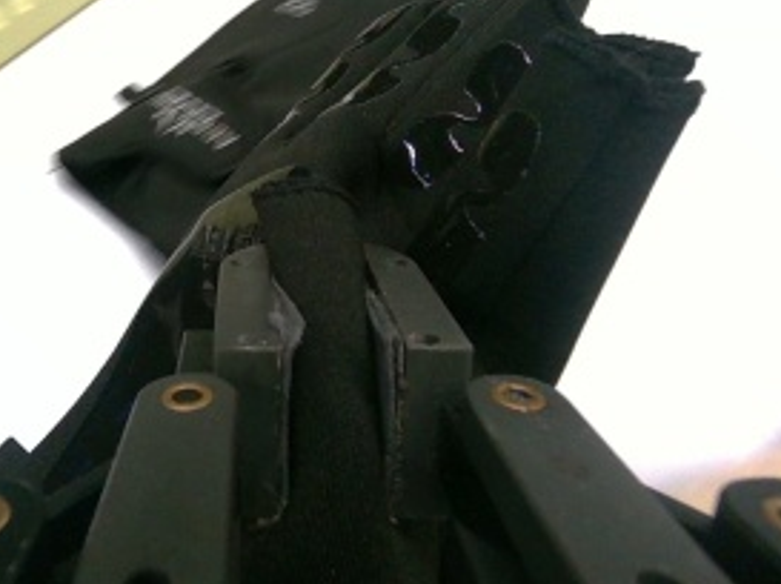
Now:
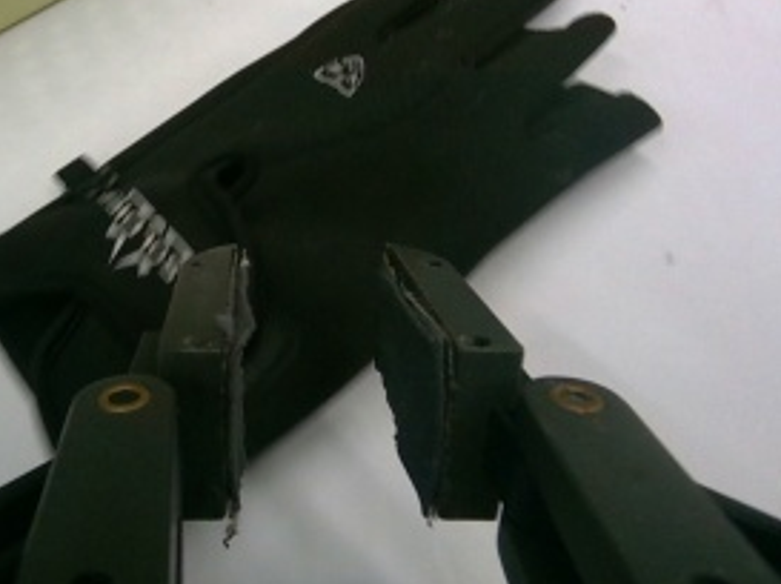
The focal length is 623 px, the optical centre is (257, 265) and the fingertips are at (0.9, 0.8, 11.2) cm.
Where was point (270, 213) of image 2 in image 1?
[262, 90]
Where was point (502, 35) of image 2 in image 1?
out of view
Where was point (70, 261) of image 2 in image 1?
[139, 134]
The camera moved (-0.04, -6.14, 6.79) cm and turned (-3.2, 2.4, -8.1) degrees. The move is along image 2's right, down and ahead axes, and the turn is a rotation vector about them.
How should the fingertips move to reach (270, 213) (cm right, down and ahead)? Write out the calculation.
In image 1: (262, 90)
Lens distortion: small
Without the rotation = (262, 90) rotated by (3.2, -2.4, 8.1) degrees = (263, 53)
Shift in y = 53 - 213 = -160 px
Pixels from centre = 53 - 265 = -212 px
Depth = (focal length * move down - pixels from centre * move ahead) / shift = (623 * (-6.14) - (-212) * 6.79) / (-160) = (-3825.22 - (-1439.48)) / (-160) = -2385.74 / (-160) = 14.9 cm
Right of the camera = (x - centre x) * depth / focal length = (270 - 257) * 14.9 / 623 = 0.3 cm
Down from the camera = (y - centre y) * depth / focal length = (213 - 265) * 14.9 / 623 = -1.2 cm
From the fingertips = (right, down, depth) - fingertips = (0.3, -1.2, 14.9) - (0.9, 0.8, 11.2) = (-0.6, -2.0, 3.7) cm
Between the fingers? no
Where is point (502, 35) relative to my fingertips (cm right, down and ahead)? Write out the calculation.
In image 1: out of view, so can't triangulate
Depth by eye ~ 19.4 cm
Right of the camera = (x - centre x) * depth / focal length = (502 - 257) * 19.4 / 623 = 7.6 cm
Down from the camera = (y - centre y) * depth / focal length = (35 - 265) * 19.4 / 623 = -7.2 cm
From the fingertips = (right, down, depth) - fingertips = (7.6, -7.2, 19.4) - (0.9, 0.8, 11.2) = (6.7, -8.0, 8.2) cm
Between the fingers? no
